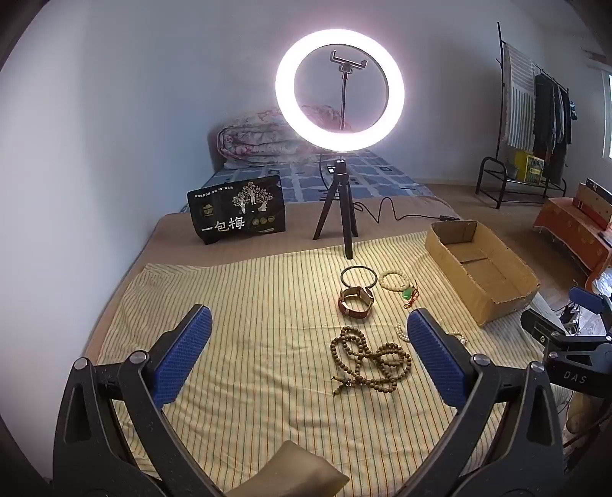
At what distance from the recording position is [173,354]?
2.75 inches

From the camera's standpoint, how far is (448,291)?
38.2cm

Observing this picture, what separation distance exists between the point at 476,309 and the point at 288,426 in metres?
0.340

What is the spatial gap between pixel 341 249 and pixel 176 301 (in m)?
0.362

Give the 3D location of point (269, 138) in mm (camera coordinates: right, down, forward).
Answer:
(-199, -550, 1169)

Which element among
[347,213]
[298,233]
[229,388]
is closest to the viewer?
[229,388]

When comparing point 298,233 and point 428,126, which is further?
point 428,126

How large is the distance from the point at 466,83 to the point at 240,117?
192.1cm

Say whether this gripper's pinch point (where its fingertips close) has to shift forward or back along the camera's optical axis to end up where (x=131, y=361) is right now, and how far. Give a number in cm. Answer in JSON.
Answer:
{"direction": "back", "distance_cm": 7.3}

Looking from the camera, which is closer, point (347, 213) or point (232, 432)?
point (232, 432)

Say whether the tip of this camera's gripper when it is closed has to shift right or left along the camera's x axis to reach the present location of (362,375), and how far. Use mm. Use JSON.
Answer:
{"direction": "right", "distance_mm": 74}

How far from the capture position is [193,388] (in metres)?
0.249

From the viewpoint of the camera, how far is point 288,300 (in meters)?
0.397

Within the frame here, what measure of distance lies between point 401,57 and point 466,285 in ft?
6.063

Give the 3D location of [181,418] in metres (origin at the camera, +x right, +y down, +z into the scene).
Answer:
(-0.161, 0.228, 0.205)

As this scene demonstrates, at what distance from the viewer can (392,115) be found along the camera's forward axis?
0.393 m

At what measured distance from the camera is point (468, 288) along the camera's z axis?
13.06 inches

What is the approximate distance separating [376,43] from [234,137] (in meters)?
0.971

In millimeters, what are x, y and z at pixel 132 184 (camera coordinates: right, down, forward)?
(-473, -154, 499)

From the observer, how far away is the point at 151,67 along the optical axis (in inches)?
18.69

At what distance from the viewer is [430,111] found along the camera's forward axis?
154.2cm

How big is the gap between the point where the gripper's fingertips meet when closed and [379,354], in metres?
0.218

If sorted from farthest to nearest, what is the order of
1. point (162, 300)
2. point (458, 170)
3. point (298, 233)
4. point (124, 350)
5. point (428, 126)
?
point (458, 170)
point (428, 126)
point (298, 233)
point (162, 300)
point (124, 350)

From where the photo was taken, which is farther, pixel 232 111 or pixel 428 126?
pixel 428 126

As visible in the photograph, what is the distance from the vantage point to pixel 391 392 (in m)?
0.244

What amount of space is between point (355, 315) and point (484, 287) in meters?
0.282

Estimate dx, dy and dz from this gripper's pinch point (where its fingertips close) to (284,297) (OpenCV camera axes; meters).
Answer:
(-0.040, 0.063, 0.273)
